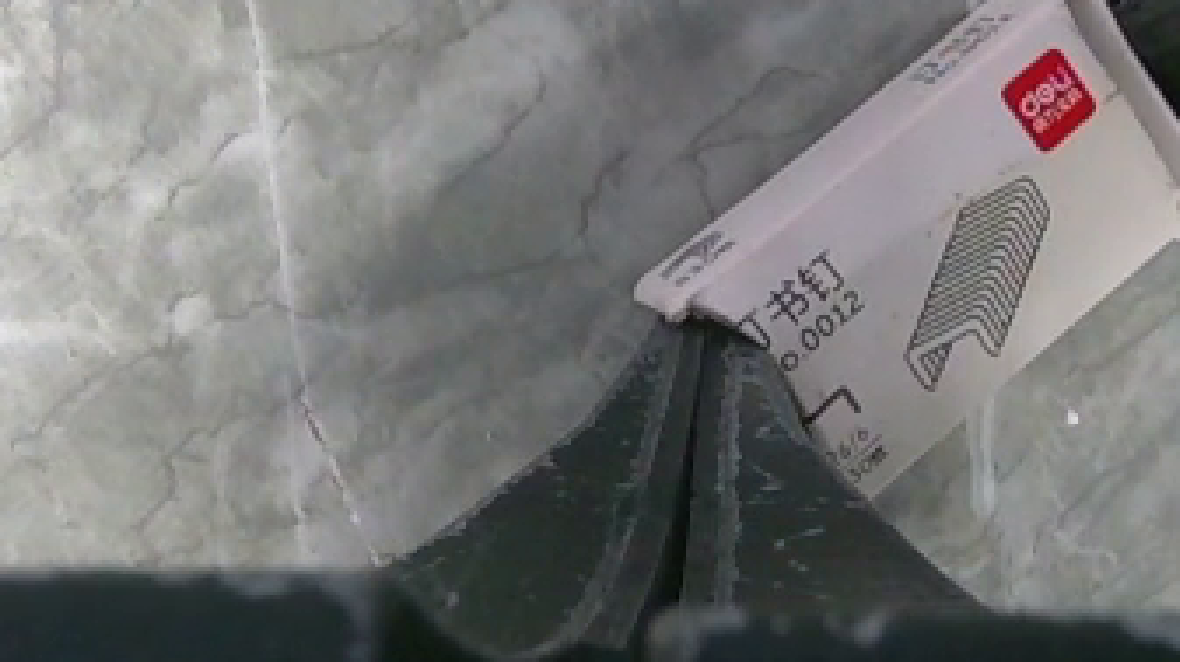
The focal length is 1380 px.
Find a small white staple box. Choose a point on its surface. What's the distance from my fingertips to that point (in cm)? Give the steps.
Where the fingertips would meet: pixel (711, 347), depth ≈ 14.9 cm
Small white staple box: pixel (964, 225), depth ≈ 14.0 cm
Forward = object depth - fingertip depth = 14.0 - 14.9 = -0.9 cm
Right of the fingertips ≈ 2.6 cm
Down from the fingertips ≈ -1.3 cm
Straight-line distance = sqrt(forward^2 + right^2 + down^2) = sqrt((-0.9)^2 + 2.6^2 + (-1.3)^2) = 3.0 cm
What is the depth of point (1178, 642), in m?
0.033
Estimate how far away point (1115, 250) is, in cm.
14.6
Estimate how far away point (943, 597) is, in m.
0.079
